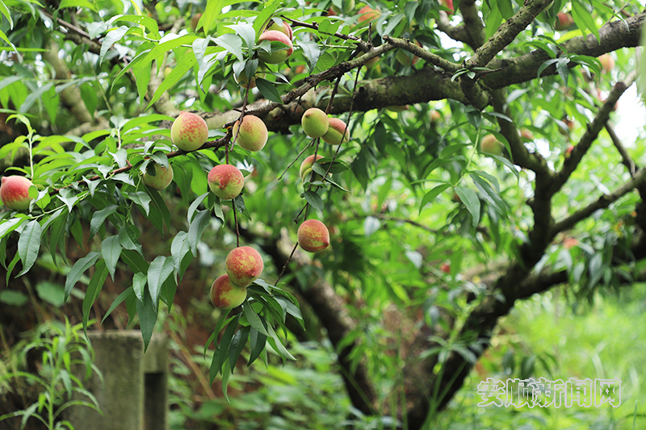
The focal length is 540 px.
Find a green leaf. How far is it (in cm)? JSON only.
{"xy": [94, 290], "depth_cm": 71.6}
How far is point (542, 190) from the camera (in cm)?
127.9
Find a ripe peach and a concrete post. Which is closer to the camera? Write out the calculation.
Ripe peach: at (244, 265), depth: about 70.0 cm
Concrete post: at (126, 383), depth: about 122.2 cm
Compare the depths: 70.0 < 122.2
Answer: ripe peach
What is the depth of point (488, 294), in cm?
157.8
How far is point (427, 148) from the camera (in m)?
1.183
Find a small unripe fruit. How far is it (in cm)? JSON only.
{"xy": [189, 131], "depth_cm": 72.7}
